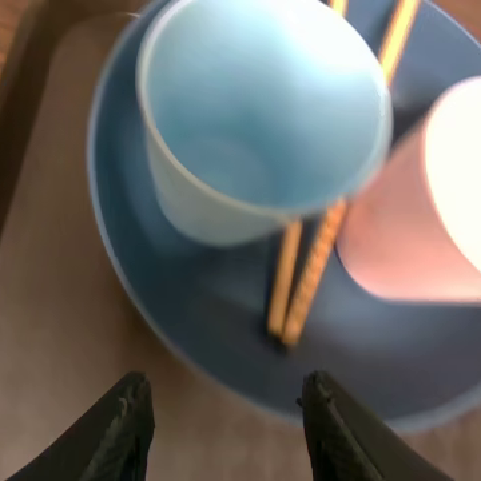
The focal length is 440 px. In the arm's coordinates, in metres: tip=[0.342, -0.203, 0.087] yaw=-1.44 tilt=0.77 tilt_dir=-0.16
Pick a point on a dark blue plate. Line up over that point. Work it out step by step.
Dark blue plate: at (421, 358)
Spot straight below the gripper: (162, 378)
Gap right in the picture ≈ 0.103 m
Gap up in the picture ≈ 0.009 m
Picture right, in the arm's axes = (cos(yaw), sin(yaw)) = (cos(-1.44), sin(-1.44)) = (0.130, -0.991)
Picture up, in the arm's axes = (-sin(yaw), cos(yaw)) = (0.991, 0.130)
Move = gap right × picture right + gap up × picture up = 0.103 × (0.130, -0.991) + 0.009 × (0.991, 0.130) = (0.022, -0.101) m
Target = tip + move = (0.342, -0.203) + (0.022, -0.101) = (0.364, -0.304) m
Distance to move = √(0.022² + (-0.101)²) = 0.103 m
Lined up before moving (within 0.02 m)? 0.103 ≥ 0.02, so no
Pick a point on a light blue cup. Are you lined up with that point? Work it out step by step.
Light blue cup: at (242, 181)
Spot straight below the gripper: (162, 378)
Gap right in the picture ≈ 0.030 m
Gap up in the picture ≈ 0.086 m
Picture right, in the arm's axes = (cos(yaw), sin(yaw)) = (cos(-1.44), sin(-1.44)) = (0.130, -0.991)
Picture up, in the arm's axes = (-sin(yaw), cos(yaw)) = (0.991, 0.130)
Move = gap right × picture right + gap up × picture up = 0.030 × (0.130, -0.991) + 0.086 × (0.991, 0.130) = (0.089, -0.019) m
Target = tip + move = (0.342, -0.203) + (0.089, -0.019) = (0.431, -0.222) m
Distance to move = √(0.089² + (-0.019)²) = 0.091 m
Lined up (within 0.02 m)? 0.091 ≥ 0.02, so no
